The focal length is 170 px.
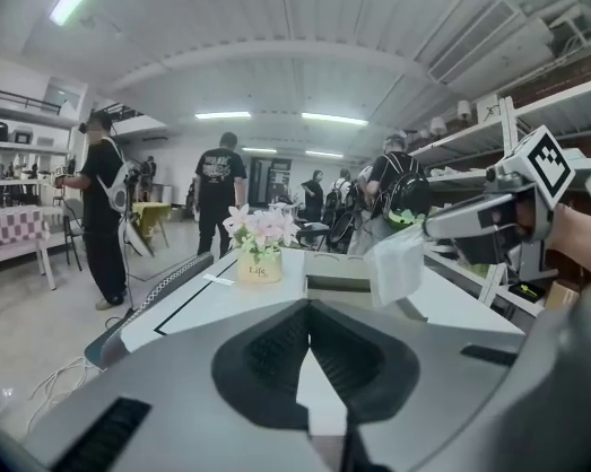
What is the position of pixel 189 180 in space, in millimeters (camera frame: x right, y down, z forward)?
(-3131, -1582, 4398)

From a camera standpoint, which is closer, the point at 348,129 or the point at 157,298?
the point at 157,298

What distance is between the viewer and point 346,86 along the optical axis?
2.053 m

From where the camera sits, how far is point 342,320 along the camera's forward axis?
0.085m

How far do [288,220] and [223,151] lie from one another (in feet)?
5.045

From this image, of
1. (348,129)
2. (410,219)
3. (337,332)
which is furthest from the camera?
(348,129)

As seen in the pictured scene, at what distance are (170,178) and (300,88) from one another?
14.866 ft

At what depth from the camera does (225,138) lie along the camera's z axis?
1578mm

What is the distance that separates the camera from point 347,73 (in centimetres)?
175.2

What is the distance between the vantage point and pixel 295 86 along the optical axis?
88.10 inches

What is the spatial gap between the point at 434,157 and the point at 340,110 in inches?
80.64

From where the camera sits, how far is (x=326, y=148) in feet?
14.223

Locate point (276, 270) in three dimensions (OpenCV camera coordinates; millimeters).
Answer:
(-50, 90, 440)

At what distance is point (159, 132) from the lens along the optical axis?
12.946ft

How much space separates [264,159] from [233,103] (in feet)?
6.199

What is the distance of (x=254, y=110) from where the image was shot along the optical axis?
315.8 centimetres

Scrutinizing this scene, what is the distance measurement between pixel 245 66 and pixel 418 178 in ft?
8.992

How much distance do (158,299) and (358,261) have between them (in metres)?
0.528

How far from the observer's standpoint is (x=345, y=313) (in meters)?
0.093

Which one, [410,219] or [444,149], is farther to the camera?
[444,149]

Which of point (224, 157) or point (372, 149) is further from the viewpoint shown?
point (372, 149)

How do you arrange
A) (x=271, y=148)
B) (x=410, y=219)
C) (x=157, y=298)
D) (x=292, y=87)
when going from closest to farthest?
(x=157, y=298) → (x=410, y=219) → (x=292, y=87) → (x=271, y=148)

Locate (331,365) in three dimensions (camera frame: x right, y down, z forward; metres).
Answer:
(0.021, 0.078, 0.089)
